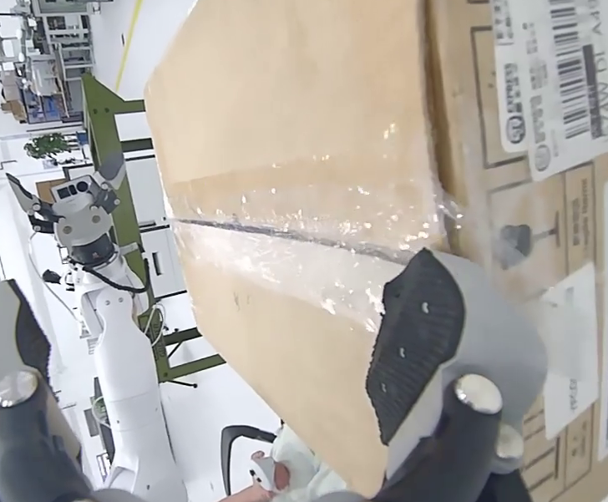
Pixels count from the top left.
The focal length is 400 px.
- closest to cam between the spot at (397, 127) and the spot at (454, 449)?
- Of the spot at (397, 127) and the spot at (454, 449), the one in front from the camera's view is the spot at (454, 449).
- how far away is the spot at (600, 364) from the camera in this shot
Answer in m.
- Relative to the camera, the spot at (600, 364) sits at a depth of 0.137 metres.
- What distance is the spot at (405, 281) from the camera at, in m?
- The spot at (405, 281) is at a depth of 0.100 metres.
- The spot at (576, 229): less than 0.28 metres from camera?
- Yes
